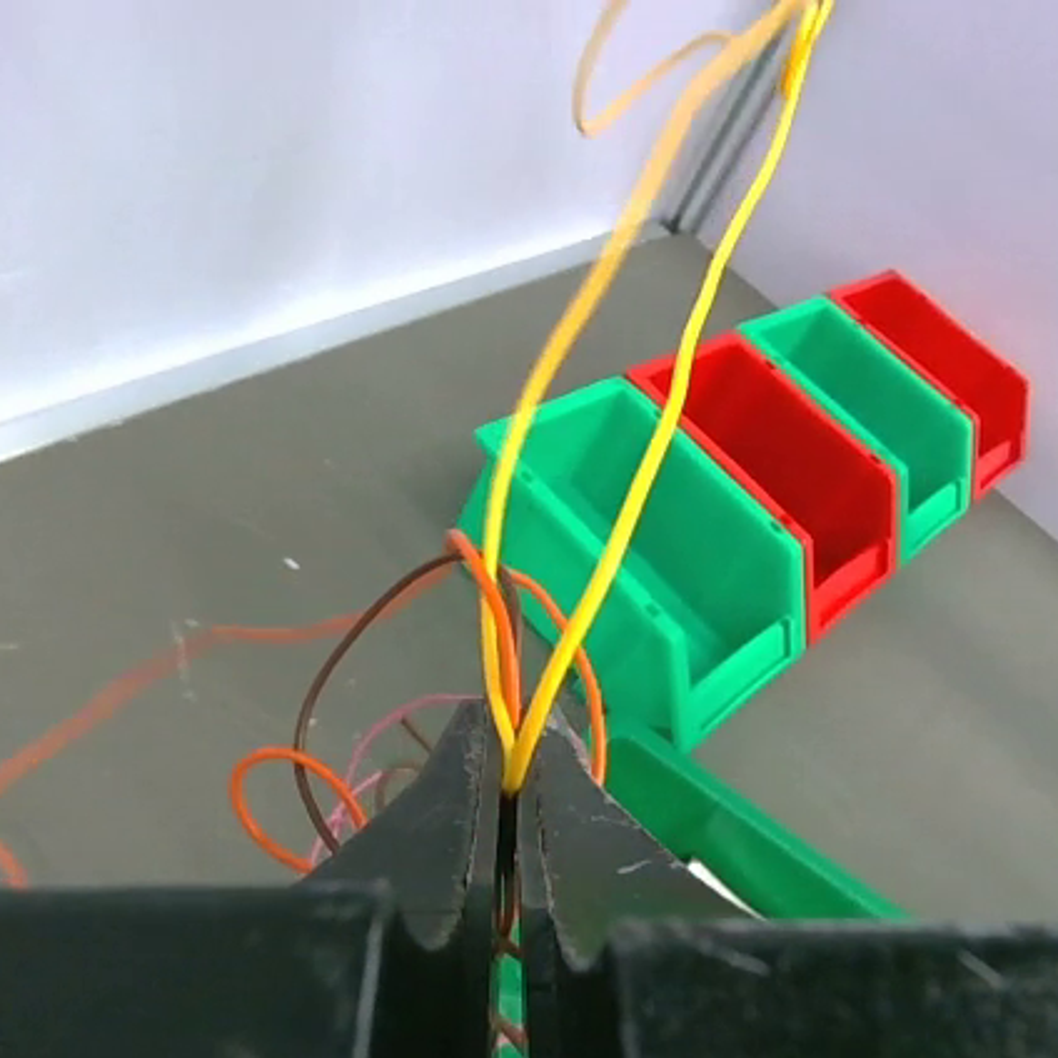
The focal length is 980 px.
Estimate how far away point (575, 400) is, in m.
0.520
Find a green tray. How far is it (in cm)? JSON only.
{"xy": [822, 348], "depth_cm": 70.3}
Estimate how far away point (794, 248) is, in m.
0.864
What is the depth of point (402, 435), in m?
0.574
